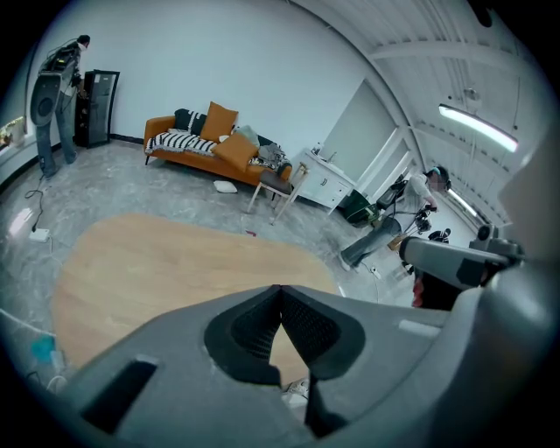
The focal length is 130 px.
1. How far is the spot at x=380, y=161 from me, looking through this camera, in metres?
2.51 metres.
2. So how far away from us is the spot at x=357, y=277 in this picture, in metres?
1.44 metres.
3. Work out how far the spot at x=269, y=148 is from the camera's viewpoint. I need it in metres.
1.78 metres.
4. Measure the spot at x=269, y=148 to the spot at x=255, y=106, straight line. I need it in metres.
0.62 metres.
5. The spot at x=293, y=151 — depth, in metres?
2.03 metres.
6. what is distance of the spot at x=255, y=106 to the camera
I need it in metres.
1.45 metres.
7. The spot at x=167, y=187 and the spot at x=357, y=277: distance, in metres?
2.37 metres.
